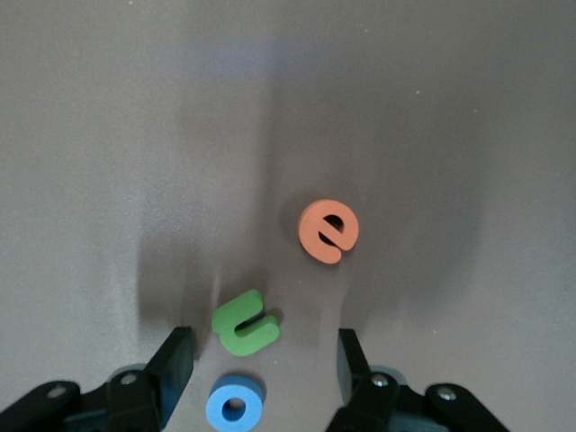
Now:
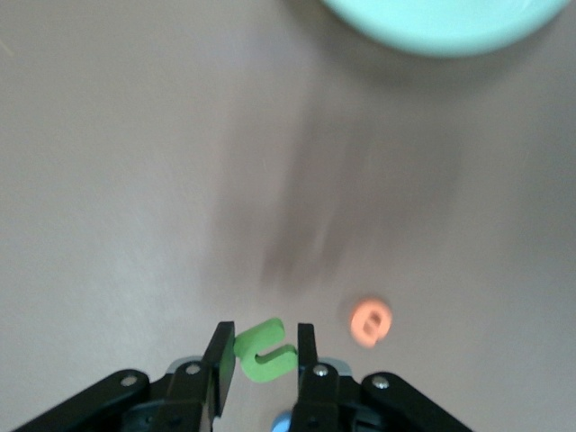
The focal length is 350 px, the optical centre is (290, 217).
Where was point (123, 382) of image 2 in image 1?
on the gripper
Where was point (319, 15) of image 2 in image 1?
out of view
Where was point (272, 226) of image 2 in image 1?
[160, 100]
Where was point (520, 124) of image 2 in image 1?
out of view
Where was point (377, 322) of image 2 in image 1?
[338, 226]
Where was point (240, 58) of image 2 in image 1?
out of view
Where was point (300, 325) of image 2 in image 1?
on the gripper
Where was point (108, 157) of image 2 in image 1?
out of view
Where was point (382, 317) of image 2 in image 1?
[344, 219]
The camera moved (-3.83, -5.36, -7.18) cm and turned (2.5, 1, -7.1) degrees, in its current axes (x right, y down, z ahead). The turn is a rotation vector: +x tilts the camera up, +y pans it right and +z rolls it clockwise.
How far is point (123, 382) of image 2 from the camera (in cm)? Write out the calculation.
Match in image 1: it moves with the camera, so can't triangulate
Depth by eye ≈ 10.7 cm
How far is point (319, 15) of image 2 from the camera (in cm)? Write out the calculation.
Match in image 1: out of view, so can't triangulate
Depth by eye ≈ 20.2 cm
